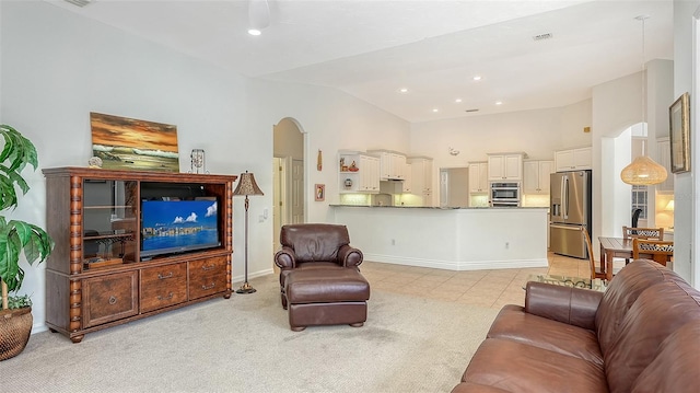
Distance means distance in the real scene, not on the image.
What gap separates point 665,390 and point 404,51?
4.50m

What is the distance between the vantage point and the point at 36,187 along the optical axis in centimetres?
354

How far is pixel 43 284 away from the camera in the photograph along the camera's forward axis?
359 cm

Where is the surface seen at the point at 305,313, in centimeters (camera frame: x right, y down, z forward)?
(-40, 106, 347)

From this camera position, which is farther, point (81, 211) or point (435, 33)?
point (435, 33)

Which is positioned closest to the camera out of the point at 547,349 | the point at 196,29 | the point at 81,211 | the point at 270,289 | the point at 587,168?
the point at 547,349

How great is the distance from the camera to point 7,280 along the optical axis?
2.87 meters

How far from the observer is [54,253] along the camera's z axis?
3.48 meters

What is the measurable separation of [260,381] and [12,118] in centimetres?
319

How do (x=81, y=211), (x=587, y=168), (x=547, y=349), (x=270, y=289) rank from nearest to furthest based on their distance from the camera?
1. (x=547, y=349)
2. (x=81, y=211)
3. (x=270, y=289)
4. (x=587, y=168)

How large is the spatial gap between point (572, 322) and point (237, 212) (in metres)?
4.36

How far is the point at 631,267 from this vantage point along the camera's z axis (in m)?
2.28

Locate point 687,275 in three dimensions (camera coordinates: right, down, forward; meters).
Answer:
(2.34, 0.55, 2.65)

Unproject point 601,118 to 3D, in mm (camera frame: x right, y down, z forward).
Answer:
(4532, -1402, 6906)

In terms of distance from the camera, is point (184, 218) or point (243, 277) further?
point (243, 277)

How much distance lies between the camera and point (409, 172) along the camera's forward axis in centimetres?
986

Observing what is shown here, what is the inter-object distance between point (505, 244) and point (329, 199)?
3.23 metres

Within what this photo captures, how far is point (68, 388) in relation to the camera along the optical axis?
8.23 ft

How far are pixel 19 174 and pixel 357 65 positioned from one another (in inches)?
160

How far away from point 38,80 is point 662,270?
5.02 meters

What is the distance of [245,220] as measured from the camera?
5340mm

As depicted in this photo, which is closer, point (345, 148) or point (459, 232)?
point (459, 232)

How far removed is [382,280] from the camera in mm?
5535
